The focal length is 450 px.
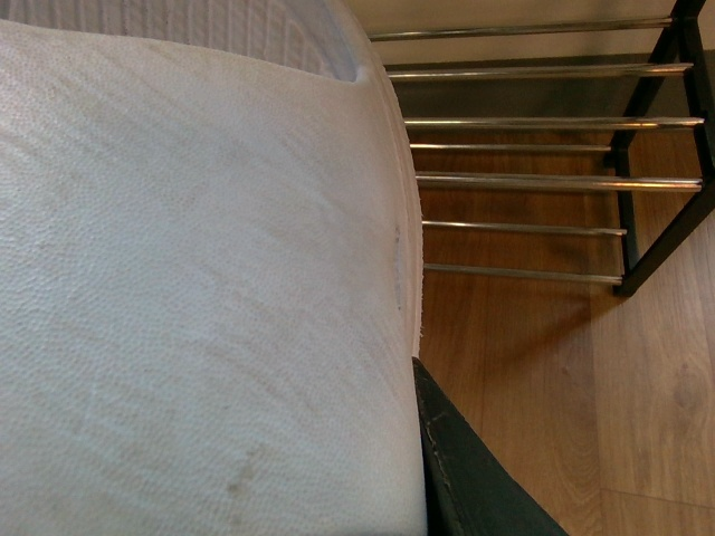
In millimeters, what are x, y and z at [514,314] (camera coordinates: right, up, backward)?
(186, -49, -526)

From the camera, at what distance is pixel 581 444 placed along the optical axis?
0.455m

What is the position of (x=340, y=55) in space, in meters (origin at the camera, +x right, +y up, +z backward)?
(-0.003, 0.041, -0.083)

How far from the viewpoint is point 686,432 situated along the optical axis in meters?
0.444

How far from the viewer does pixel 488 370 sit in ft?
1.650

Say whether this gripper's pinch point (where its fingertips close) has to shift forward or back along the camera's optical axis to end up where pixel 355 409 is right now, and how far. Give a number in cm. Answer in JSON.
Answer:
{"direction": "back", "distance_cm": 3.5}

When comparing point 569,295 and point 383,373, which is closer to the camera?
point 383,373

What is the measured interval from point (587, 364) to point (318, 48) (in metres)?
0.501

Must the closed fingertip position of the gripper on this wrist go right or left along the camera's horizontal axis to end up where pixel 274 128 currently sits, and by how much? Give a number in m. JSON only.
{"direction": "left", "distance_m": 0.021}

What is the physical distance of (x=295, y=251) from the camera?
6.4 centimetres

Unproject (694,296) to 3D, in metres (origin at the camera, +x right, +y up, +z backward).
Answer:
(0.378, -0.026, -0.495)

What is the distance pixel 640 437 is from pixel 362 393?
50.3cm

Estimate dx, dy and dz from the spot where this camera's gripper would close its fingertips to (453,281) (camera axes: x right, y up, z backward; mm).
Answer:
(111, 12, -456)

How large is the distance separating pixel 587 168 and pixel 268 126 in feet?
2.047

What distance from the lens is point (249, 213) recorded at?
0.063 metres

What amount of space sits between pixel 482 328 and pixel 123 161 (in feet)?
1.651

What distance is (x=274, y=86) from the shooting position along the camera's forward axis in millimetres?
72

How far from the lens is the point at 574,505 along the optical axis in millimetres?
434

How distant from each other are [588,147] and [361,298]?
2.062ft

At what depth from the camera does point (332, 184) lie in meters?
0.070

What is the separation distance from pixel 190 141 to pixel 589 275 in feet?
1.791

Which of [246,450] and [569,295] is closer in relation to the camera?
[246,450]

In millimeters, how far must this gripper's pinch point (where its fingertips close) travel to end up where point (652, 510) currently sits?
472

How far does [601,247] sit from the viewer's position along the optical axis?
1.767ft

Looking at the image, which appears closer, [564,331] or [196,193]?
[196,193]
